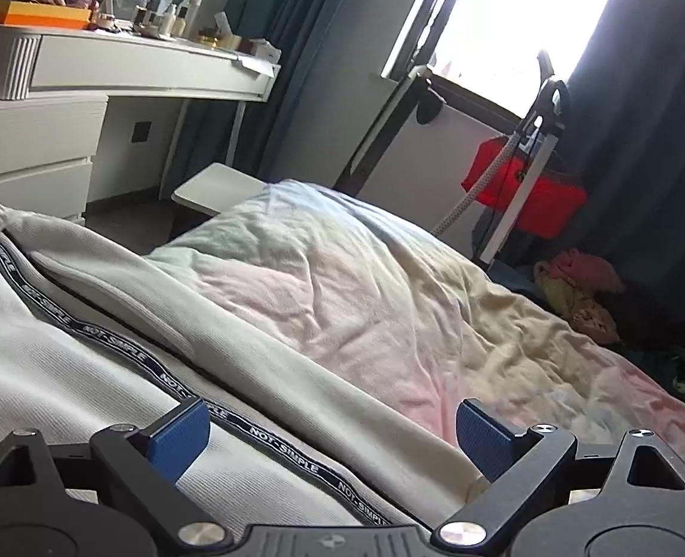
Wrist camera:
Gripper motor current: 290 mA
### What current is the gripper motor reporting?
The gripper motor is reporting a current of 290 mA.

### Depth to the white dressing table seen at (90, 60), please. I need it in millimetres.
840

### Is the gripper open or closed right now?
The gripper is open, with a wide gap between its two blue-padded fingers.

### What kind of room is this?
It looks like a bedroom, with a bed, a window and dark curtains.

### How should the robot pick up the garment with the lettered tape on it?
It should pinch a raised fold of the fabric gently and lift slowly so the cloth doesn't snag or drag other bedding along.

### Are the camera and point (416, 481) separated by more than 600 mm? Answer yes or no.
No

